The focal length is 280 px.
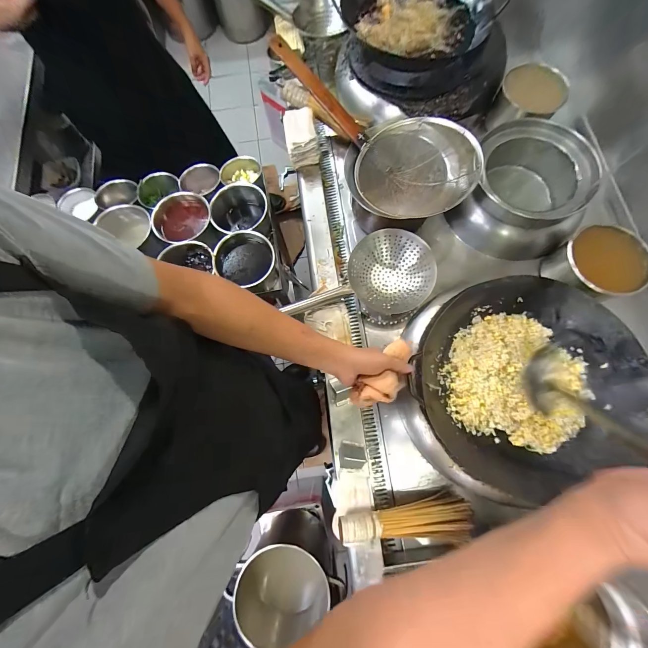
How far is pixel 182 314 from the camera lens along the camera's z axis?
1.197 feet

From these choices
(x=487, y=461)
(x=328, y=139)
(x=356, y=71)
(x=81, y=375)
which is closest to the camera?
(x=81, y=375)

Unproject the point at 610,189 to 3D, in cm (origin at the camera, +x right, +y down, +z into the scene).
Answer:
(80.1, -37.8, 78.7)

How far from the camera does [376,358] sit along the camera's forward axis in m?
0.47

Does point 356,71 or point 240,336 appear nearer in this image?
point 240,336

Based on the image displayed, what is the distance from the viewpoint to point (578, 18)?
90.0 centimetres

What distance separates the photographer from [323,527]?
0.99m

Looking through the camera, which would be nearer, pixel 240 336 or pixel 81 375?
pixel 81 375

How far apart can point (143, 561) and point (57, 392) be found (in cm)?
11.8

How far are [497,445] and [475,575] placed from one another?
46.0 cm

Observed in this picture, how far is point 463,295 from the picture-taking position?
0.64 meters

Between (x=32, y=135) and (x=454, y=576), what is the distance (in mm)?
1754

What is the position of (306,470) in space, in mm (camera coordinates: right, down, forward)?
(-83, 691, 1321)

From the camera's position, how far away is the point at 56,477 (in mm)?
153

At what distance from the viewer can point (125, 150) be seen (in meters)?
1.15

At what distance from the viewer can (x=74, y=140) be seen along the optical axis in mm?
1106

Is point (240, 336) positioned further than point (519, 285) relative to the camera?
No

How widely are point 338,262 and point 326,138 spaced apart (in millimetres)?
476

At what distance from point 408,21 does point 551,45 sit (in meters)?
0.59

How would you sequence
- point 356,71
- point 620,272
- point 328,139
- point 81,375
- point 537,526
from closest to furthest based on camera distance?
point 81,375, point 537,526, point 620,272, point 356,71, point 328,139

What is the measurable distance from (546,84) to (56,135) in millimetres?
1731

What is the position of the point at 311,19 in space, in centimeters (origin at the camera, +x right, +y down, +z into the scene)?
(-4.8, -115.3, 106.3)

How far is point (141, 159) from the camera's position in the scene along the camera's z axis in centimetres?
117.8
